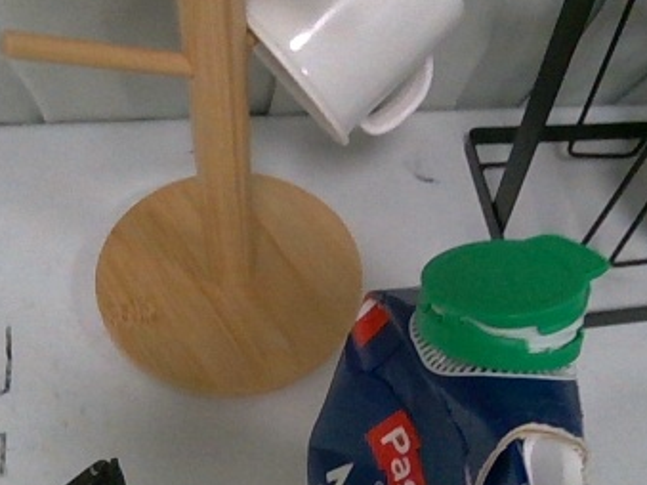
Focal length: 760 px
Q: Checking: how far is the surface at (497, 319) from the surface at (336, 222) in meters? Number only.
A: 0.268
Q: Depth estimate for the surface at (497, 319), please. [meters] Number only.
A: 0.127
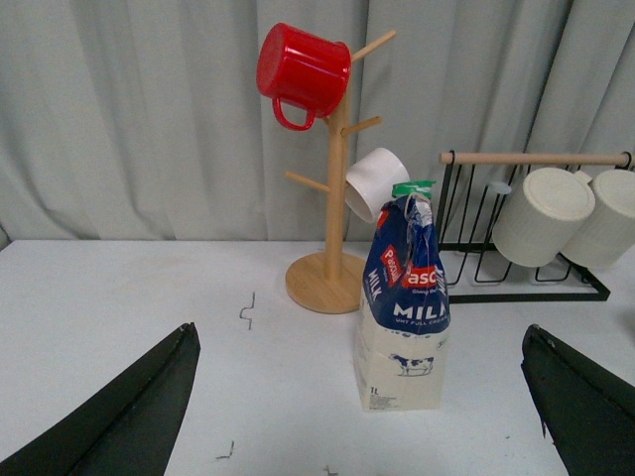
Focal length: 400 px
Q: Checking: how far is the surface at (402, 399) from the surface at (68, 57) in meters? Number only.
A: 0.516
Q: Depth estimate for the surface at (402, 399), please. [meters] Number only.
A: 0.362
